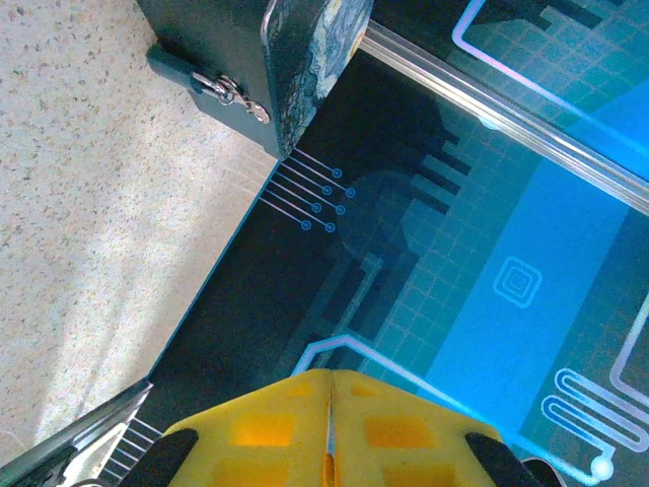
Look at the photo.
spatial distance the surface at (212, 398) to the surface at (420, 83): 27 inches
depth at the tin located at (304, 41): 7 inches
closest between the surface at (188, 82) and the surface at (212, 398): the surface at (188, 82)
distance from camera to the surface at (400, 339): 28 inches
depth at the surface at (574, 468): 27 inches
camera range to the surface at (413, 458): 2 inches
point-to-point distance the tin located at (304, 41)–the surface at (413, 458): 7 inches
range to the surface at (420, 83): 30 inches
